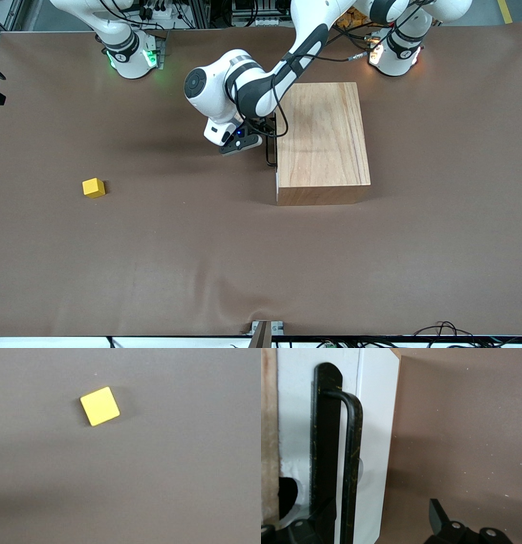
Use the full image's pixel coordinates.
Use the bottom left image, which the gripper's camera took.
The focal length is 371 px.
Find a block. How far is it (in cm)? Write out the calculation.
Location: (99, 404)
Opposite edges: (83, 413), (115, 400)
Apparent span = sqrt((115 - 83)^2 + (413 - 400)^2) = 35 px
Actual span: about 5.6 cm
Distance = focal length * actual span / apparent span = 371 * 5.6 / 35 = 59.4 cm
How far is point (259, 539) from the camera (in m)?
0.69
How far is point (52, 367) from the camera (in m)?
0.63
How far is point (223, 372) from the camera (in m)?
0.63
